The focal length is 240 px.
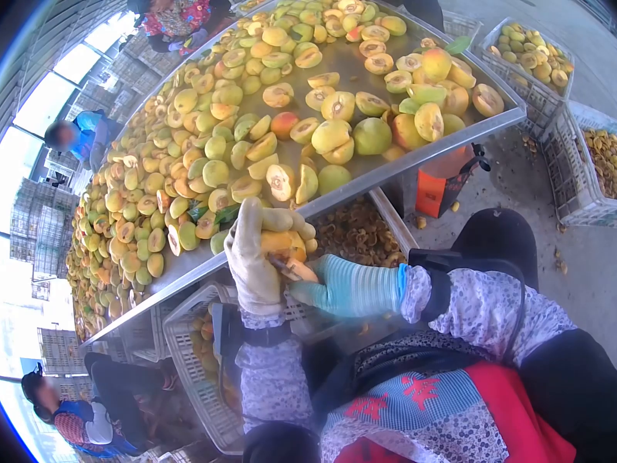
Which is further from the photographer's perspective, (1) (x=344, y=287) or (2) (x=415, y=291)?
(1) (x=344, y=287)

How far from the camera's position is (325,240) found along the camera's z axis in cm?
78.2

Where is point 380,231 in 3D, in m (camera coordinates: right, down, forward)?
(0.215, -0.001, 0.693)

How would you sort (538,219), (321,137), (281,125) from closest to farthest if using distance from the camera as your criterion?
(321,137) → (281,125) → (538,219)

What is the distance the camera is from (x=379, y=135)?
0.34 meters

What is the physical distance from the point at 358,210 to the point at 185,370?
81.5cm

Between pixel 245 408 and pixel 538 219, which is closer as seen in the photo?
pixel 245 408

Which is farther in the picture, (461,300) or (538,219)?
(538,219)

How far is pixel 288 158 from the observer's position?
0.47 metres

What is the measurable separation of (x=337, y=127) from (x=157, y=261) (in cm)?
52.8

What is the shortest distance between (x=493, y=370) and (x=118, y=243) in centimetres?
83.9

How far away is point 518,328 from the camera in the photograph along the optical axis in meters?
0.16

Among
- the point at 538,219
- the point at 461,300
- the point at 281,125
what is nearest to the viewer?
the point at 461,300

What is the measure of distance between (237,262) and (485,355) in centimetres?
35.4

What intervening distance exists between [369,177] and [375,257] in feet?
1.31

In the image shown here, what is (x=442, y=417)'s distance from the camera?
134 millimetres

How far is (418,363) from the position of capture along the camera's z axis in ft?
0.94

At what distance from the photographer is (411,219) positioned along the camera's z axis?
0.70m

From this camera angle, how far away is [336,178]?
0.36 meters

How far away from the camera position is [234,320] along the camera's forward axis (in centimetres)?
28.0

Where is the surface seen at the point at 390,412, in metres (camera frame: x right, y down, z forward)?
(0.082, 0.189, 0.183)

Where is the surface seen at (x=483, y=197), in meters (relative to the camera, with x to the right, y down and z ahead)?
(0.577, -0.118, 0.628)

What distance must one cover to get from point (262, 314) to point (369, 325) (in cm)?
51.2
